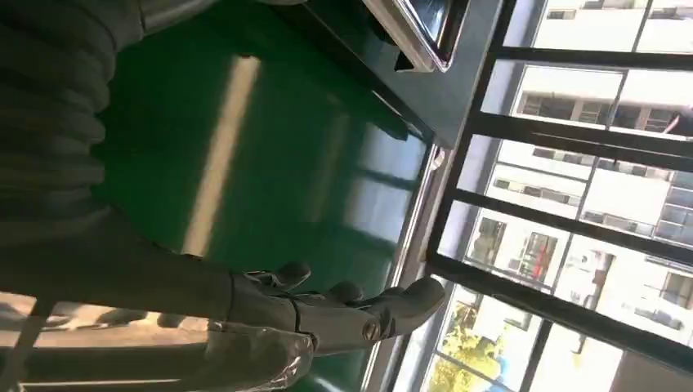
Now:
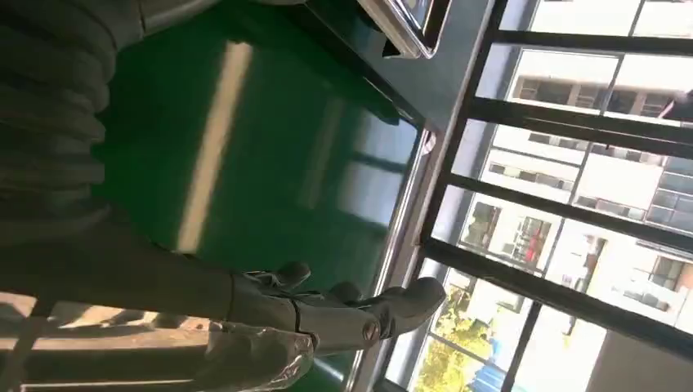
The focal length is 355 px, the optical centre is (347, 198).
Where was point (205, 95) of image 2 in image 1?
[212, 108]
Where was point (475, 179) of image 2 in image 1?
[480, 194]
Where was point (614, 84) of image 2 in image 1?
[619, 99]
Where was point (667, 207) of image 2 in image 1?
[676, 223]
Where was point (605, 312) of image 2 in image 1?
[616, 330]
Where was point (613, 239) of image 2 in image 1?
[621, 255]
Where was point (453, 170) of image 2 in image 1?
[459, 185]
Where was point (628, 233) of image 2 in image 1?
[636, 249]
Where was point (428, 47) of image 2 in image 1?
[443, 61]
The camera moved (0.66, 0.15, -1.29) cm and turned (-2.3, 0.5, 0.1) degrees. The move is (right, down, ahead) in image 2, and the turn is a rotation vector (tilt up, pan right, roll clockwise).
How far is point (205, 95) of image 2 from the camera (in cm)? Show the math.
Same point in image 1: (212, 108)
Lens distortion: small
With the camera's turn undone = (212, 108) rotated by (2.3, -0.5, -0.1) degrees = (207, 93)
Shift in x = 207 - 205 = 2 px, too small to triangulate
Depth ≈ 33.0 cm
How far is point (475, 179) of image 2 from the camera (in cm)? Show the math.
Same point in image 1: (480, 194)
Lens distortion: small
With the camera's turn undone = (480, 194) rotated by (2.3, -0.5, -0.1) degrees = (477, 180)
Shift in x = 477 - 475 = 2 px, too small to triangulate
Depth ≈ 332.8 cm
